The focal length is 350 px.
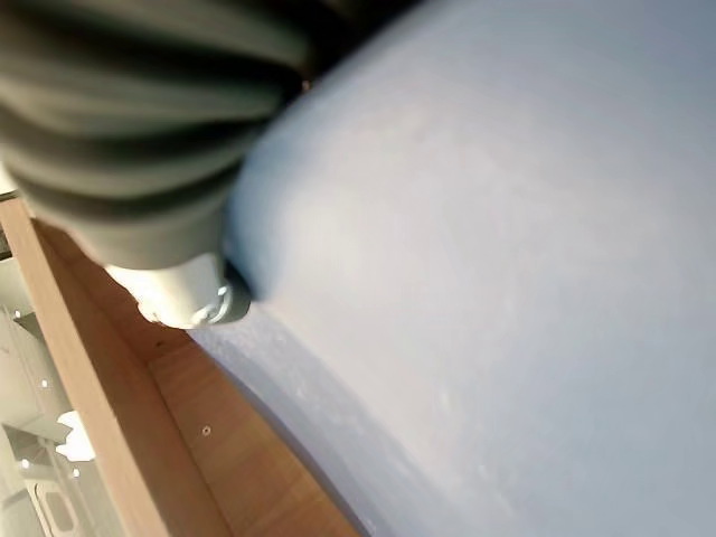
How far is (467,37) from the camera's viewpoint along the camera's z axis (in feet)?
0.130

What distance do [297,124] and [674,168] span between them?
0.165 feet

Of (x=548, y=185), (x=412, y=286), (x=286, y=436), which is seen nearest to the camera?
(x=548, y=185)

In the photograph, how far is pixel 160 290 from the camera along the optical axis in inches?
3.55

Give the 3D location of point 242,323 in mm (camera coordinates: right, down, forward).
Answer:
(-34, 13, 122)

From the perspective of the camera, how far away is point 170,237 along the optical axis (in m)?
0.079

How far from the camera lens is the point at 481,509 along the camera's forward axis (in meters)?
0.077

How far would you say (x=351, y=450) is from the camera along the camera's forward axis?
0.351 ft

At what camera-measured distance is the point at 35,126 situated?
0.178ft

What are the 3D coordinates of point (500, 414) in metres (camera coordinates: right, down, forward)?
(0.027, 0.022, 0.061)

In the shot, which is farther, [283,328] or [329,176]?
[283,328]

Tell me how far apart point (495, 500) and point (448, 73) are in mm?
78

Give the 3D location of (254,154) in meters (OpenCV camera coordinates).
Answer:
(-0.017, -0.026, 0.071)

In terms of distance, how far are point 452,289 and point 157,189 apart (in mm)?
58

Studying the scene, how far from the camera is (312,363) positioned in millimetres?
102

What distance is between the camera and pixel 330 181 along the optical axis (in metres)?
0.062

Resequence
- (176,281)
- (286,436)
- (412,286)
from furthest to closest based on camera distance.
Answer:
(286,436)
(176,281)
(412,286)

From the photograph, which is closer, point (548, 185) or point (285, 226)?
point (548, 185)

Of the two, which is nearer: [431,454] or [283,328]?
[431,454]

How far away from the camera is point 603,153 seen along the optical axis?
0.037 m

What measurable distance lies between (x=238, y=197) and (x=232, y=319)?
43mm

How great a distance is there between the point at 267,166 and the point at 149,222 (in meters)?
0.028

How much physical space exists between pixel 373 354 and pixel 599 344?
0.041 meters
